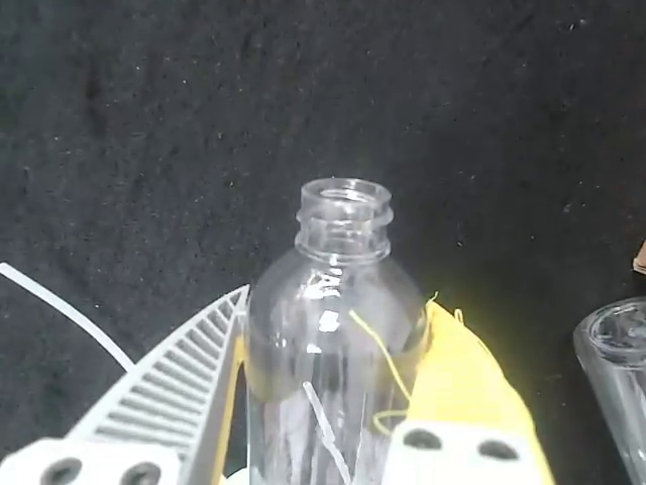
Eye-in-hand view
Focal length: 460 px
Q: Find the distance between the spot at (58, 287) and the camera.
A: Close to 162 millimetres.
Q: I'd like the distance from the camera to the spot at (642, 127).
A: Approximately 162 millimetres.
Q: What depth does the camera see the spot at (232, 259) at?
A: It's 163 millimetres away.
